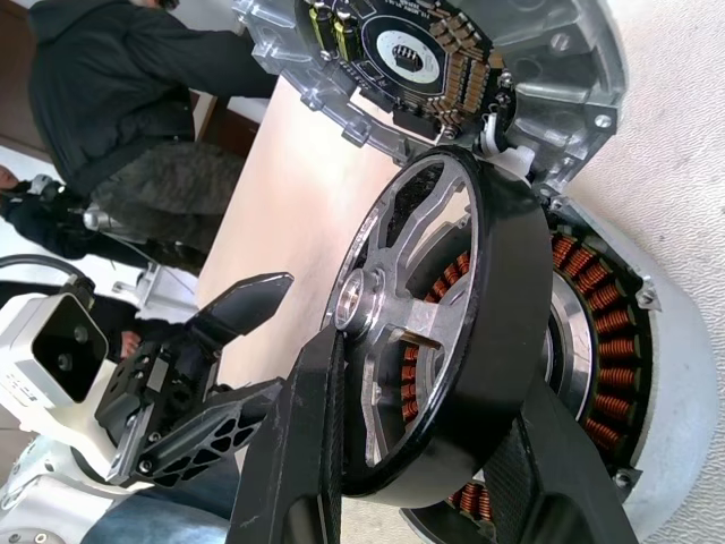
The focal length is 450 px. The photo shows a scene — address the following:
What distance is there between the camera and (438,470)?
0.215 feet

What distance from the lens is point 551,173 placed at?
0.320 feet

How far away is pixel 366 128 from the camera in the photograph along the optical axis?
127 mm

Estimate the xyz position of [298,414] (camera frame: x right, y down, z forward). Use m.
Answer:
(-0.009, 0.022, 0.069)

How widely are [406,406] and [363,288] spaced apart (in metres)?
0.03

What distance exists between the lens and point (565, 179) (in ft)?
0.32

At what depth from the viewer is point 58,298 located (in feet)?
0.59

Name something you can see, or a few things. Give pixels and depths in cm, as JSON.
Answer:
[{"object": "black-rimmed rotor", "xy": [500, 282], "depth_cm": 6.3}]

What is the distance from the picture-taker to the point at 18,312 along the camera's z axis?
176mm

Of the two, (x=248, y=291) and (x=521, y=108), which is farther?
(x=248, y=291)

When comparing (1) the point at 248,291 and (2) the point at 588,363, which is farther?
(1) the point at 248,291

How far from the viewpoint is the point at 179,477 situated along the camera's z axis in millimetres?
168

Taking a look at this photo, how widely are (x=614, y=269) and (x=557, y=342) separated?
2.2 centimetres

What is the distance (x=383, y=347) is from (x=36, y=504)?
0.22 metres

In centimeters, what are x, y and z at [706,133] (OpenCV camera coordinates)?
(9.9, -4.0, 12.5)

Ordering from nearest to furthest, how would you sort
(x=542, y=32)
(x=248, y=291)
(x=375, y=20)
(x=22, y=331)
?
(x=542, y=32) < (x=375, y=20) < (x=22, y=331) < (x=248, y=291)

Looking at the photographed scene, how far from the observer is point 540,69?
74 millimetres
